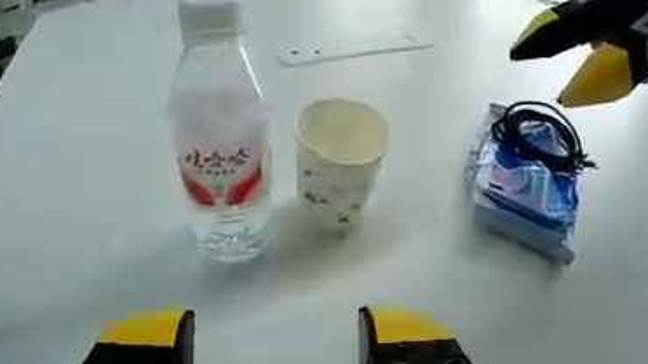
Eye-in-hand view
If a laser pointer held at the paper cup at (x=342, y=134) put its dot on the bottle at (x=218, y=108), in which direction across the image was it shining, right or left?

Left.

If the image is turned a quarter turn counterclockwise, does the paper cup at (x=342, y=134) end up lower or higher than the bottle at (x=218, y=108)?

Higher.

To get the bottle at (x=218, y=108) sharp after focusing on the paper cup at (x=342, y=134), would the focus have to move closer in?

Yes.

